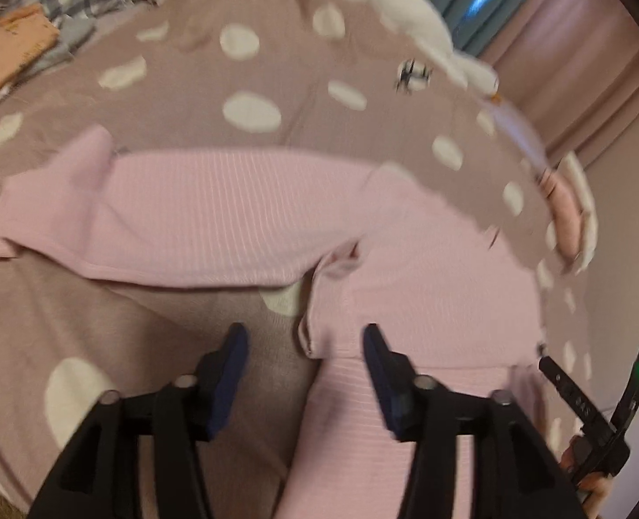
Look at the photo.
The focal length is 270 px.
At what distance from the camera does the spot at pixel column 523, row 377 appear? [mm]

256 millimeters

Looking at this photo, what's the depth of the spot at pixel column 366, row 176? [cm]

28.1 centimeters

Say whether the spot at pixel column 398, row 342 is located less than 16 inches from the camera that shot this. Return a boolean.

true

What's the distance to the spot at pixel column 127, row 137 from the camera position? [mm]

187 millimeters

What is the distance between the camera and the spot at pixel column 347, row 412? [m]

0.161 meters

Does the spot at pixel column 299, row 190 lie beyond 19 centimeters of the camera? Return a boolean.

true

